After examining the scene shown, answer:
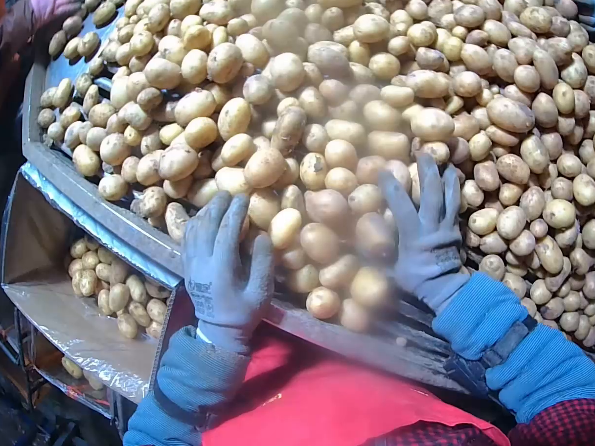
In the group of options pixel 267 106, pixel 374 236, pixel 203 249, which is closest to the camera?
pixel 203 249

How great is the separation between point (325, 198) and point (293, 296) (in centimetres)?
15.5

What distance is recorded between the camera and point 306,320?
350 millimetres

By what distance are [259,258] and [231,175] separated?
0.344 ft

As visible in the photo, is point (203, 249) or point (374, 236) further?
point (374, 236)

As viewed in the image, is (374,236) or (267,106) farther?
(267,106)

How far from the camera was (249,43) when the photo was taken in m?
0.350

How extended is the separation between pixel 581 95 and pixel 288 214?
45.8 centimetres

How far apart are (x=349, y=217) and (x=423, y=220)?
0.277 feet

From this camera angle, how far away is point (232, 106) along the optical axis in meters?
0.341

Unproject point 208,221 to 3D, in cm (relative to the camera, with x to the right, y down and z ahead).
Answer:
(-9.4, -0.2, 30.8)

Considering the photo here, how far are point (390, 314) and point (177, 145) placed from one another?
1.199ft

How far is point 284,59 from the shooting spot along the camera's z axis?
13.53 inches

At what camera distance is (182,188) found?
378 millimetres

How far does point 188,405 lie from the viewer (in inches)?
10.78

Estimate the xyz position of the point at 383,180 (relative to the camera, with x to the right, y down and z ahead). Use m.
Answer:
(0.089, -0.046, 0.309)

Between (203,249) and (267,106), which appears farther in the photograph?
(267,106)

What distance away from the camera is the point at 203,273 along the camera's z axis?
0.298 m

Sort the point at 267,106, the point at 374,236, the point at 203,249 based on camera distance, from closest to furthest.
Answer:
the point at 203,249 < the point at 374,236 < the point at 267,106

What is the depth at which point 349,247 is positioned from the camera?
353 mm

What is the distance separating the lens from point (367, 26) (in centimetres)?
33.4

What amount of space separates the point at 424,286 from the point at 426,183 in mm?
121

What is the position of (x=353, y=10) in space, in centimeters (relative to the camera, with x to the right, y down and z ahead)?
(6.0, -31.5, 36.1)
